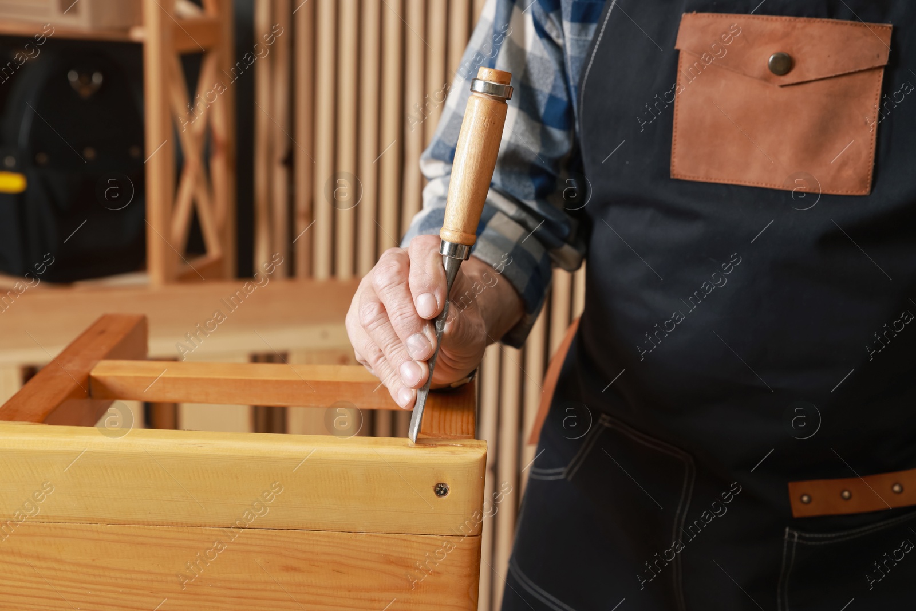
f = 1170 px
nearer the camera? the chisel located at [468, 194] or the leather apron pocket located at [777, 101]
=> chisel
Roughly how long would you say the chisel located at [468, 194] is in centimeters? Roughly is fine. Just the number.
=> 25
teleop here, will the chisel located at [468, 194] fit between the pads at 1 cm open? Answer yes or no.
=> No
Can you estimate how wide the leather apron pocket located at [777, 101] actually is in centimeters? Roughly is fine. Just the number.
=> 17
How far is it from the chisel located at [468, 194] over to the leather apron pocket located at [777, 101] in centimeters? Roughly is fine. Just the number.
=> 30
